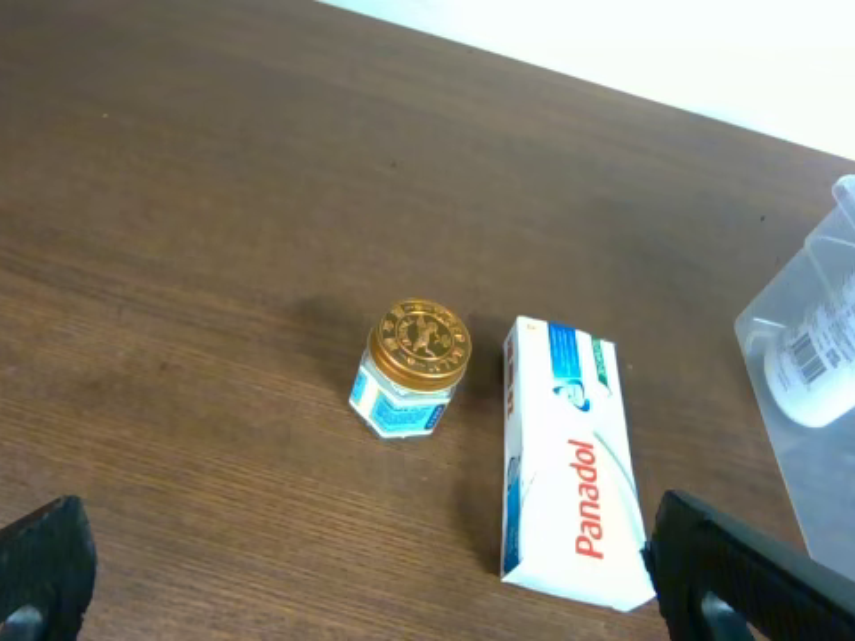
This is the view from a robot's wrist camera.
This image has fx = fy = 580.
How should I move, left or right, to get my gripper in line with the white Panadol box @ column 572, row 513? Answer: right
Give the distance from the end effector fingertips to the round gold-coloured disc. Give it in meters. Just the number. Answer: 0.133
What is the remaining forward travel for the fingers to reach the white Panadol box? Give it in meters. Just the number. Answer: 0.092
